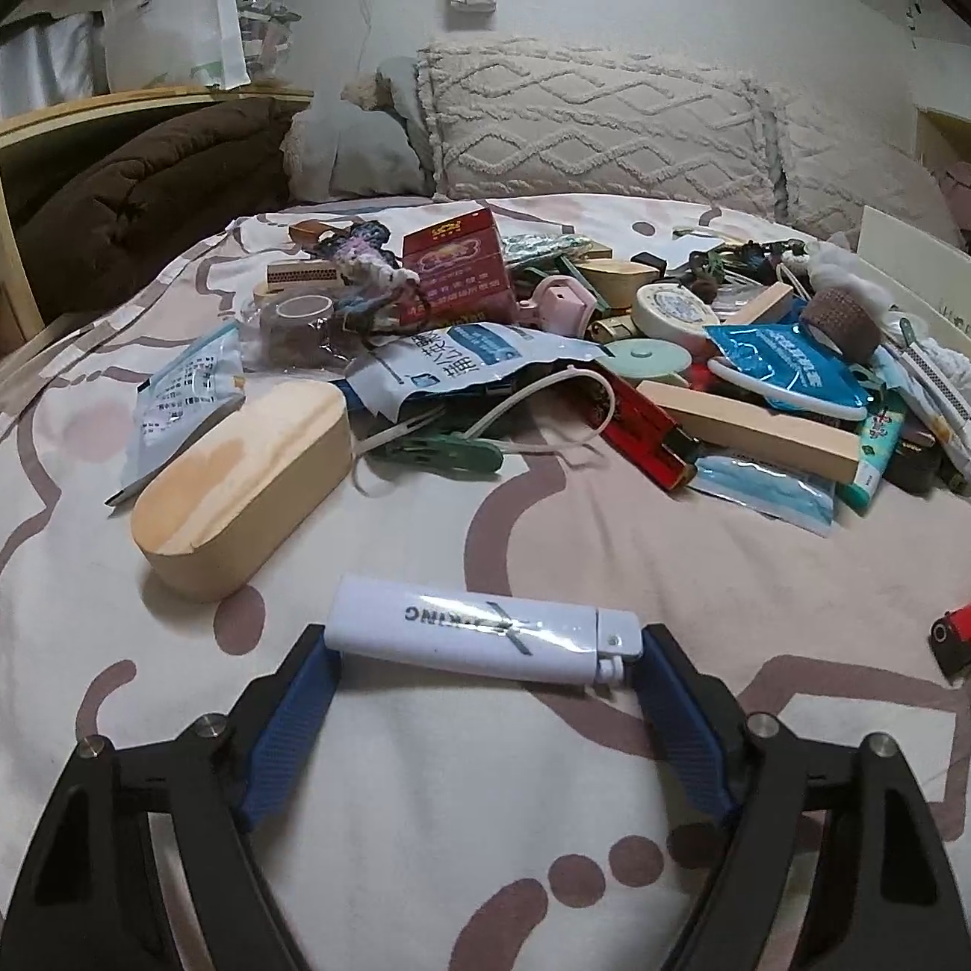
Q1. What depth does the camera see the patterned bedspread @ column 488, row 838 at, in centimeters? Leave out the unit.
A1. 7.4

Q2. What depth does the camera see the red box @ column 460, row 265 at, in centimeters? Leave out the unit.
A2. 20.4

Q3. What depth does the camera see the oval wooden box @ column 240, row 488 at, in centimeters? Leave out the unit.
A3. 11.3

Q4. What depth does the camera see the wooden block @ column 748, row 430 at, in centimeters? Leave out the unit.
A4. 14.4

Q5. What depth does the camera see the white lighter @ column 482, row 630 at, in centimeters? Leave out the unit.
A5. 10.0

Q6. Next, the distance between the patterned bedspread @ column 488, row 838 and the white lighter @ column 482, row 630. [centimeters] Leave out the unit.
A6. 4.6

